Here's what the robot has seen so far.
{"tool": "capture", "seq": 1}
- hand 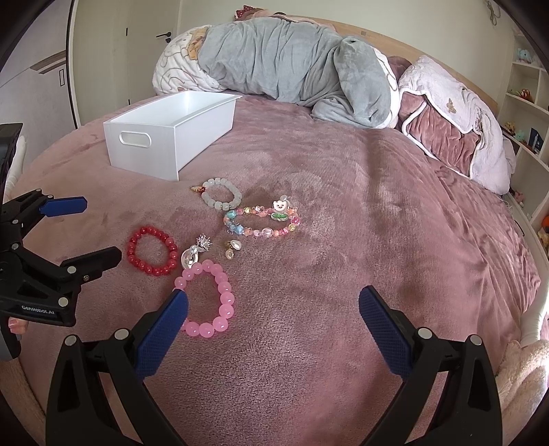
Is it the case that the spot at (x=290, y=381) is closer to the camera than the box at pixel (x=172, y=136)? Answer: yes
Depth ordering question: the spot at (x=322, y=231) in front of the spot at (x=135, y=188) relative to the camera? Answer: yes
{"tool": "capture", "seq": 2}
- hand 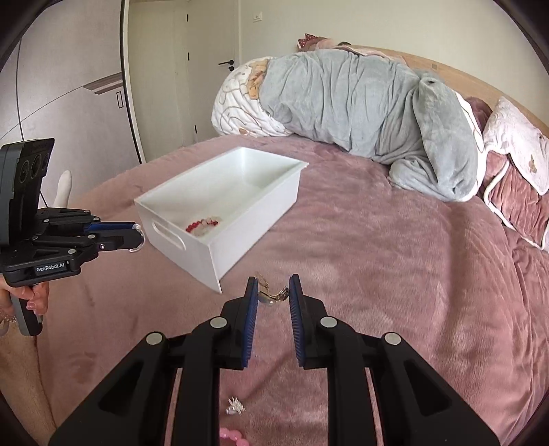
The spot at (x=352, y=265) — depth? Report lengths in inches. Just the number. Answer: 11.6
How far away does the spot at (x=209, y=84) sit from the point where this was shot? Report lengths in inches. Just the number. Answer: 67.6
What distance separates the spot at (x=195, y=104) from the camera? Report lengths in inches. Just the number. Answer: 79.1
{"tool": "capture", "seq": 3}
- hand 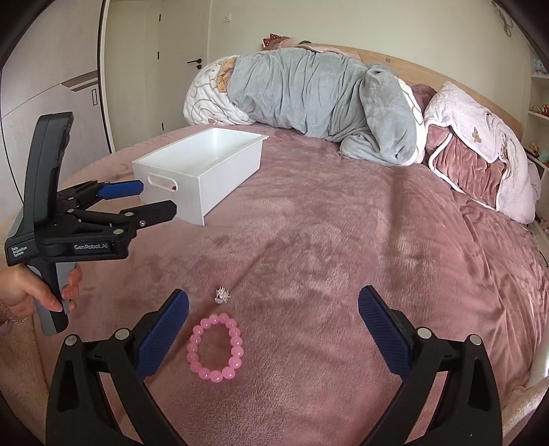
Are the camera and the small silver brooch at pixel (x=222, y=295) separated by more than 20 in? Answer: no
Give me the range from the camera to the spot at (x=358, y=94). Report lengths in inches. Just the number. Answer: 23.8
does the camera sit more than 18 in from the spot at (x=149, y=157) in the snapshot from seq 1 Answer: no
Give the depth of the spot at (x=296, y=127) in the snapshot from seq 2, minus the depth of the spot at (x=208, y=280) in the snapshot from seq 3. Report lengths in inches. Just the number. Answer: 19.0
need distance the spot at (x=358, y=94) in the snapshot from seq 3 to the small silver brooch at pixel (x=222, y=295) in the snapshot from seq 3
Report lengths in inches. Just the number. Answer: 30.1
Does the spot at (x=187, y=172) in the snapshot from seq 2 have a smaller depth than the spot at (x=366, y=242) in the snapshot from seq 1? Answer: no
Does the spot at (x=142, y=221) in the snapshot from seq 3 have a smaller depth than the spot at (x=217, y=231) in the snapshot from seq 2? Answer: yes
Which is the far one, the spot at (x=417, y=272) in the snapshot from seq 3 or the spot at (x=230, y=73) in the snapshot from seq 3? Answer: spot at (x=230, y=73) in the snapshot from seq 3
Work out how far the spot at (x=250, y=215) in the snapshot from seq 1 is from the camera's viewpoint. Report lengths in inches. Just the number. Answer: 10.1
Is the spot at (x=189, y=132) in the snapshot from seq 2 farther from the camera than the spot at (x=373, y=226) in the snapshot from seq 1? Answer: yes
